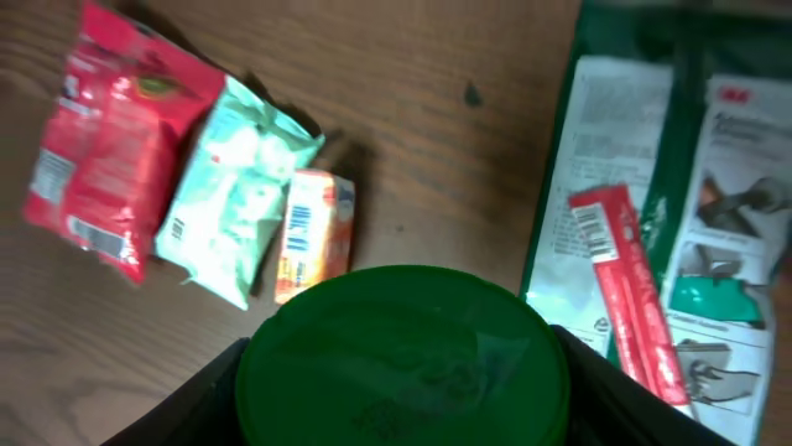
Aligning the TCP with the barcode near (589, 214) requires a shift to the right.
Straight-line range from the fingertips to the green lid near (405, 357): 21 millimeters.
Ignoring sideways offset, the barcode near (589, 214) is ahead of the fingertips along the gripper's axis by 137 millimeters.
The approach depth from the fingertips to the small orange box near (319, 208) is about 124 millimeters.
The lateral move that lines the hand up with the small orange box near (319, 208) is 39 millimeters left.
